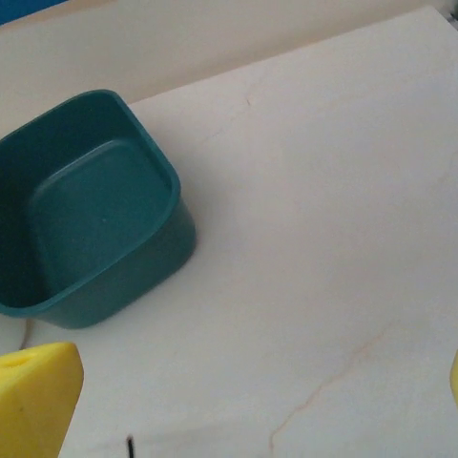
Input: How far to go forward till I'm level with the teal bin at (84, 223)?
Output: Around 267 mm forward.
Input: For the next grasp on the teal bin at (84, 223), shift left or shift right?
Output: That's left.
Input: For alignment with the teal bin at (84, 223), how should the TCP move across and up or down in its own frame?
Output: The gripper should go 182 mm left and 92 mm down.
